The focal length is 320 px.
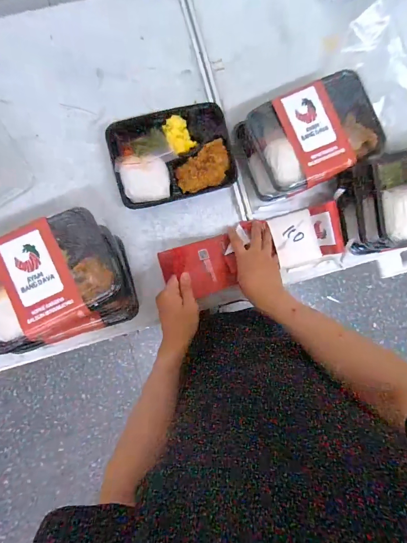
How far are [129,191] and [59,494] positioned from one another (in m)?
1.49

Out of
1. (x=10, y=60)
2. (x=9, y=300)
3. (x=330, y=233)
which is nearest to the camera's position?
(x=9, y=300)

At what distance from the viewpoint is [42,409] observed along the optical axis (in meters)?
1.46

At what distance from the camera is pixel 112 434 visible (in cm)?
146.3

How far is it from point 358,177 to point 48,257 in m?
0.56

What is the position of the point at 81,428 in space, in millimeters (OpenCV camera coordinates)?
(-560, 720, 1464)

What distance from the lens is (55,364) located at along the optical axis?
146.0 cm

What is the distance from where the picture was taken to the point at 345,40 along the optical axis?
0.66 m

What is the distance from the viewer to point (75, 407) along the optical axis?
4.836 ft

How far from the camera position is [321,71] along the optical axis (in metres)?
0.68

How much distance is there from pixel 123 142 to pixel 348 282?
4.308ft

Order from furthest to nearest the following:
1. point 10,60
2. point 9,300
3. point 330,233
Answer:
point 10,60 > point 330,233 > point 9,300

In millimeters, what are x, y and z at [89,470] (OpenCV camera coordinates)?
(-509, 891, 1430)

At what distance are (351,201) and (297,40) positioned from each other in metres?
0.36

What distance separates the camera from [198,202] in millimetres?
653

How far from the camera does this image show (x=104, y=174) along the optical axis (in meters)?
0.66

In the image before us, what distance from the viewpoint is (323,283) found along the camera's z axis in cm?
154.2

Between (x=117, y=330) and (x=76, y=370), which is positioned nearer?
(x=117, y=330)

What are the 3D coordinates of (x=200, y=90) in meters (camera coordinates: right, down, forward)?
(-0.007, -0.374, 0.663)

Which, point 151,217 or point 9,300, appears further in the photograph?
point 151,217

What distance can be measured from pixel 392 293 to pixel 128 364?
4.302ft

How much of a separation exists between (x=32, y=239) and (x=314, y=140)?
0.51 meters

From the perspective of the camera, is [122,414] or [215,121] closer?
[215,121]
